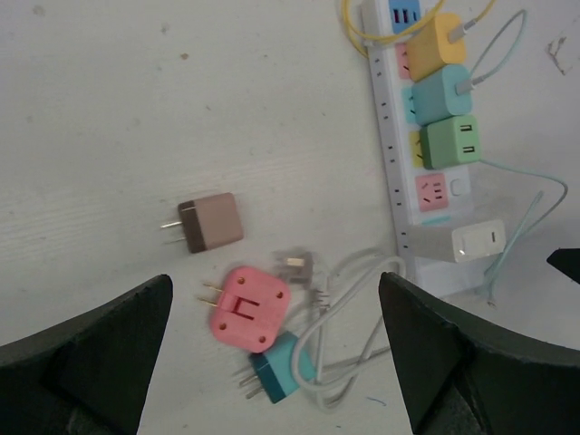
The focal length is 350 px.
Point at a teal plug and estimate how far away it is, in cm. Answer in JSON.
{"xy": [438, 100], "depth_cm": 29.8}
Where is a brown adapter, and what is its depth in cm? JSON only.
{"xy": [210, 221], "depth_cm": 27.7}
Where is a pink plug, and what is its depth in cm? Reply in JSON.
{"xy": [246, 319], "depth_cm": 29.3}
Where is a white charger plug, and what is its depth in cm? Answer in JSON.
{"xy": [449, 242], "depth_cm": 27.9}
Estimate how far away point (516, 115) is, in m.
0.411
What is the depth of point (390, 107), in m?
0.327
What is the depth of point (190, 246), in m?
0.272
